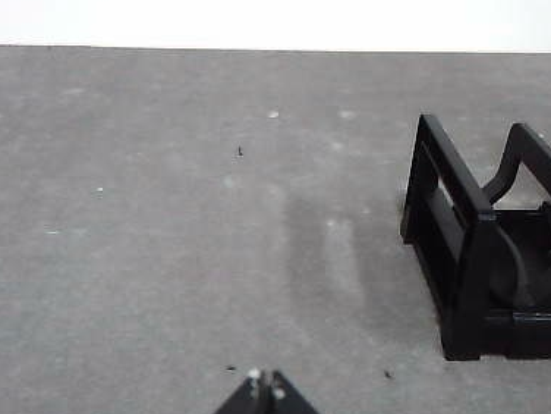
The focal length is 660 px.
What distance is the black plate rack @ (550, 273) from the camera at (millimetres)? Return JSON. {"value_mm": 317}
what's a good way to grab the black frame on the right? pinch one of its upright bars
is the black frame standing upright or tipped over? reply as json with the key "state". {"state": "upright"}
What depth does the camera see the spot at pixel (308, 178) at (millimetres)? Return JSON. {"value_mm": 481}
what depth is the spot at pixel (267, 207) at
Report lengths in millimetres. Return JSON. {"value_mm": 441}
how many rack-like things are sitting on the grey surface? there's just one.
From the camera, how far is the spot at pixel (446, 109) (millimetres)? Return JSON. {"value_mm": 612}
